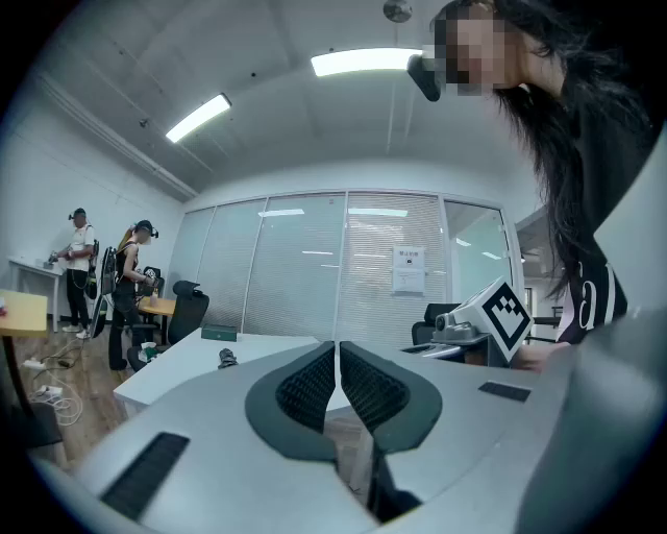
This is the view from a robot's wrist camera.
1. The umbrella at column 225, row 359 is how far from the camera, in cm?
54.8 cm.
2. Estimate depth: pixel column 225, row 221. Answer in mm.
2030 mm.
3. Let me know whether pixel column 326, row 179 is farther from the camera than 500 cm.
Nope.
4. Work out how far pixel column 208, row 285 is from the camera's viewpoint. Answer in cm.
184.4 cm.
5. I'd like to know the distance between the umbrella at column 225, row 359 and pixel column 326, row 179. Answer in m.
2.025 m.
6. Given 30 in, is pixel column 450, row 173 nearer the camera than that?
Nope.
